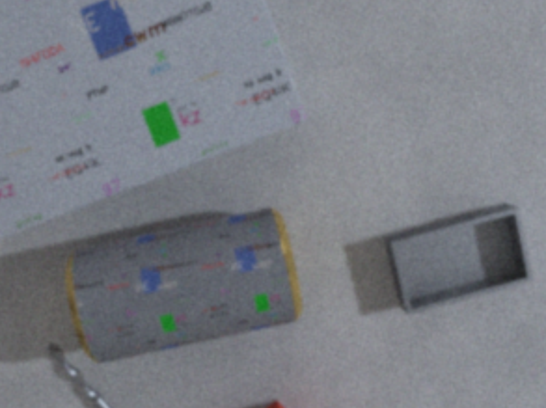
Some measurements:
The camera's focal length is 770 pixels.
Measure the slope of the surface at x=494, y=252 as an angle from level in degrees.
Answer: 0 deg
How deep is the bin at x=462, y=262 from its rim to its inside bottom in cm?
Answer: 1.7 cm
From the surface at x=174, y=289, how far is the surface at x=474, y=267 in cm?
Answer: 19.0 cm
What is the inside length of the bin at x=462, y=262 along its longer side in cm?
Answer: 7.0 cm
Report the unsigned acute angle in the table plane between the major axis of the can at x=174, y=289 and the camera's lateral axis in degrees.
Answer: 12 deg
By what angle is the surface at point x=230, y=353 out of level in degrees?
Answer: 0 deg
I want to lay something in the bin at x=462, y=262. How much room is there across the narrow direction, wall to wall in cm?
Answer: 3.9 cm
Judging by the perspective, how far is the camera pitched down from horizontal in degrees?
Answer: 81 deg
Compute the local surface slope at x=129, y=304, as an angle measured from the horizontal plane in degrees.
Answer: 7 deg
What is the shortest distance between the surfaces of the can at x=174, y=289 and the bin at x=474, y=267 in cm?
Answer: 6.0 cm
